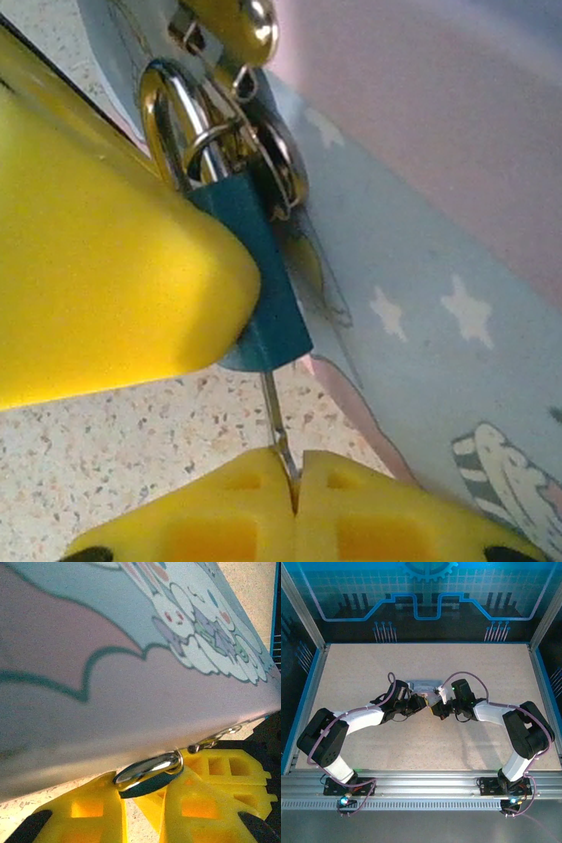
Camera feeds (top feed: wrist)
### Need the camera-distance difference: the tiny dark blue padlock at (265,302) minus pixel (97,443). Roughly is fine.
-0.12 m

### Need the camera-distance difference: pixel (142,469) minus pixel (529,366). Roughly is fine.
0.14 m

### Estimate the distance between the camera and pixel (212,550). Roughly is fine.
0.08 m

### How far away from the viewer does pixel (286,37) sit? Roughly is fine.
0.06 m

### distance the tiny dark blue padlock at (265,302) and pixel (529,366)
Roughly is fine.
0.04 m

